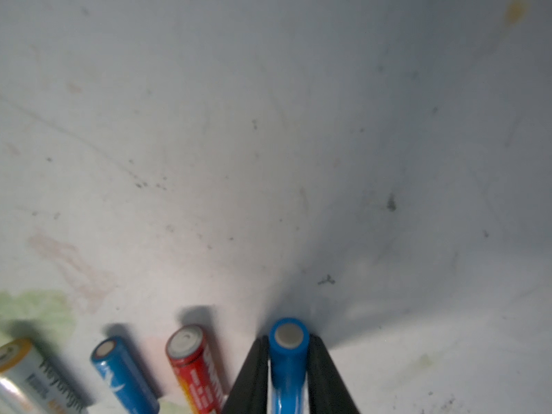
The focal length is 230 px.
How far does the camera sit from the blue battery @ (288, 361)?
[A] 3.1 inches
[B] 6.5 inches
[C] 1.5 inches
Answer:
A
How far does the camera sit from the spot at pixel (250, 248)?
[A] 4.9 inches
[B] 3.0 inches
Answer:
B
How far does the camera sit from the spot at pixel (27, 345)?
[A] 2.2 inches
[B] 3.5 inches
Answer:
B
